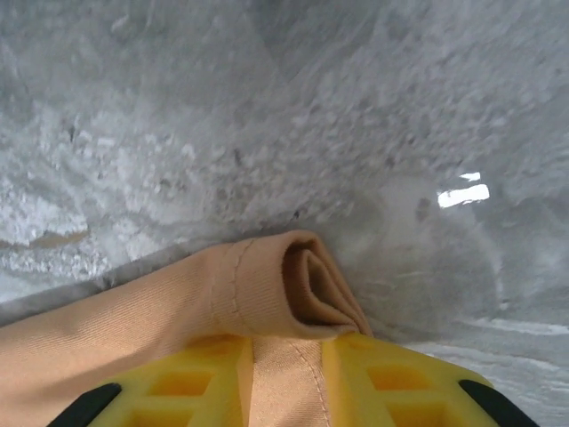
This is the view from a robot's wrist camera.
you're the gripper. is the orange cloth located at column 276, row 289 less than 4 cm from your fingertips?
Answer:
yep
